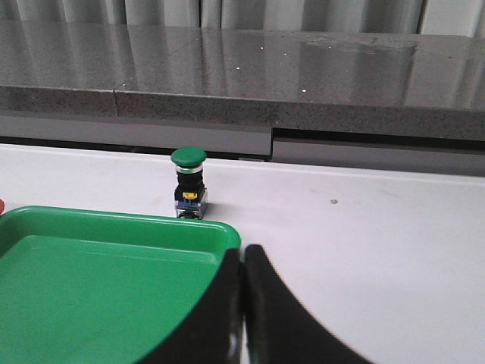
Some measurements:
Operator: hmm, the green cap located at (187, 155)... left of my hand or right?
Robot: left
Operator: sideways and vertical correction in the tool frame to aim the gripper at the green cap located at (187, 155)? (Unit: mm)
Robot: 62 left and 52 down
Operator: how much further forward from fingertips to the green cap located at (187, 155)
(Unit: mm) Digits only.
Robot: 282
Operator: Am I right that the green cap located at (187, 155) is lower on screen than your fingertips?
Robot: no
